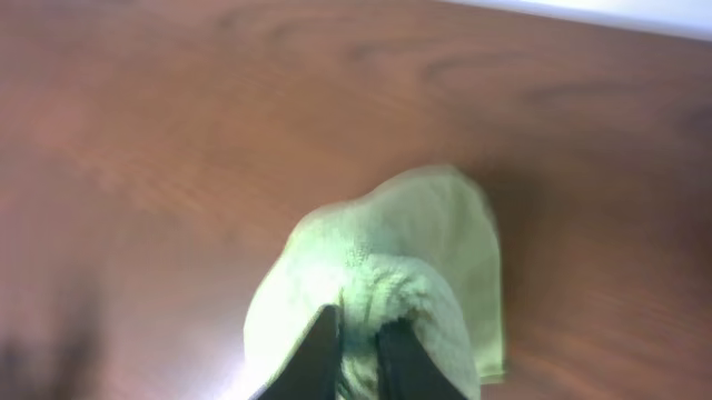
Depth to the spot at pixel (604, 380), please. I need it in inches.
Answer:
11 in.
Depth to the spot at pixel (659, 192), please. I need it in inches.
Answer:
12 in.
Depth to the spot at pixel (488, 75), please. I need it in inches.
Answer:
14 in.
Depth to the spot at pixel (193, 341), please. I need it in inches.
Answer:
14 in.
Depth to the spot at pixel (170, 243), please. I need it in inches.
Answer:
16 in.
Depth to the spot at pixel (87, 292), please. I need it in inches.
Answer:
16 in.
